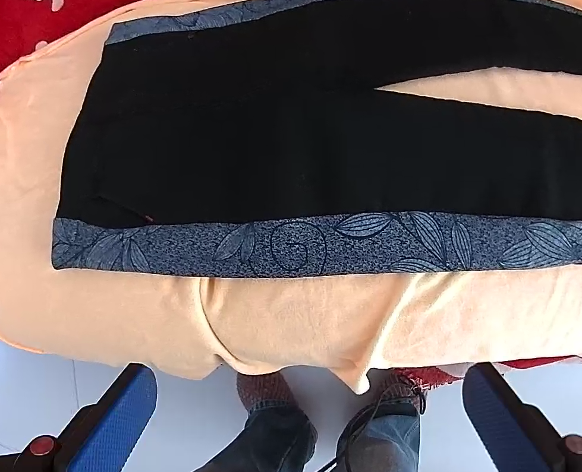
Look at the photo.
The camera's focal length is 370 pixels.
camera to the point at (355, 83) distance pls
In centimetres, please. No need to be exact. Approximately 34 centimetres.
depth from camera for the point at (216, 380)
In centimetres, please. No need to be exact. Roughly 78 centimetres.
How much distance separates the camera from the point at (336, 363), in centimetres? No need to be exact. Roughly 35 centimetres from the viewpoint.
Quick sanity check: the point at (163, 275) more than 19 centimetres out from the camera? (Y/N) Y
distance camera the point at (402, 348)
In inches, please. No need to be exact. That's 13 inches.
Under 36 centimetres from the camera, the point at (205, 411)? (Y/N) N
